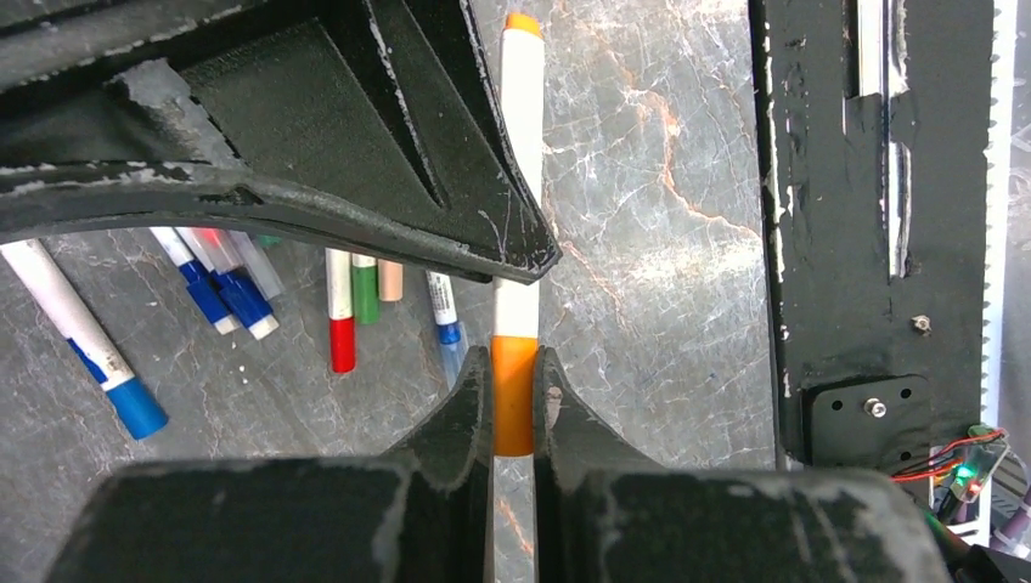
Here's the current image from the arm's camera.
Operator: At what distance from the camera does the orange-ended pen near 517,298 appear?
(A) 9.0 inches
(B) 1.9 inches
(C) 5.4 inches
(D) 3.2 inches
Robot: C
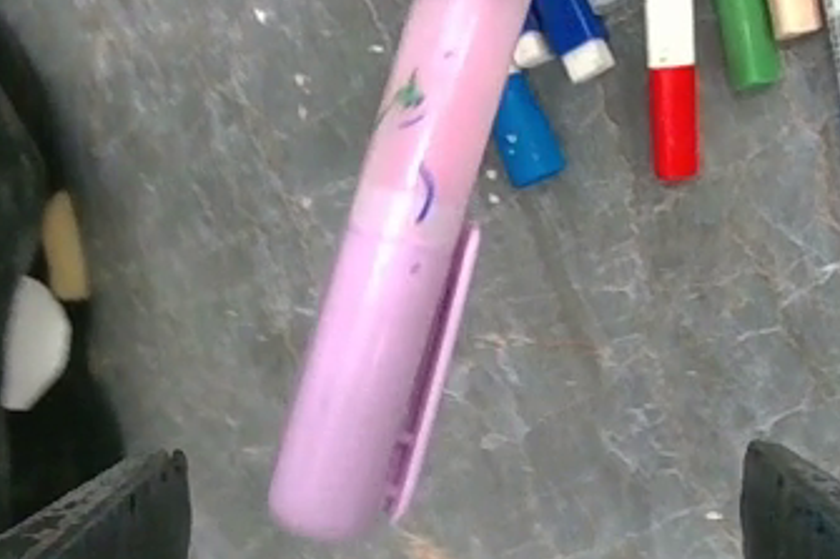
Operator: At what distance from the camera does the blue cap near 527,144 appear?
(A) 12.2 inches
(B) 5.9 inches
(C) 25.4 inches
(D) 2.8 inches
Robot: A
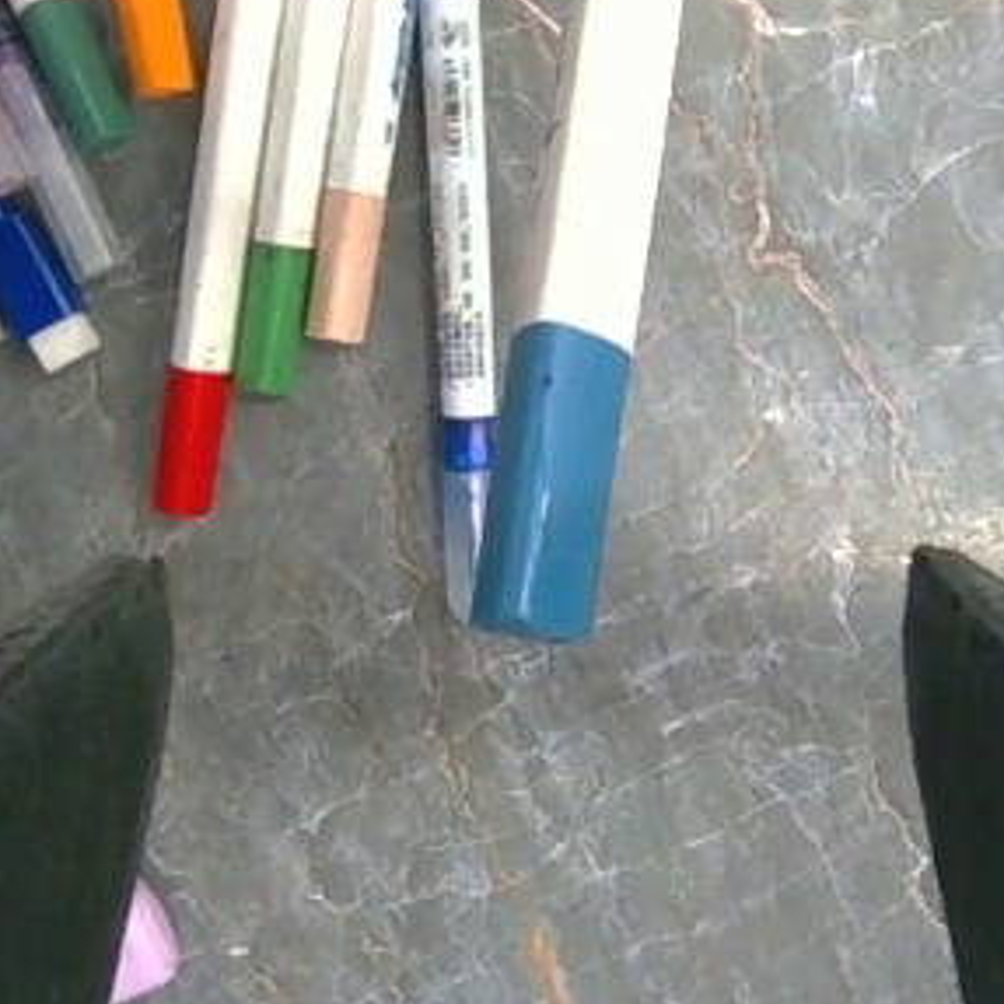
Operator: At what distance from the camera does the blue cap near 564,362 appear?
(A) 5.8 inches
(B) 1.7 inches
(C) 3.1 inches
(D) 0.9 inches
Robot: A
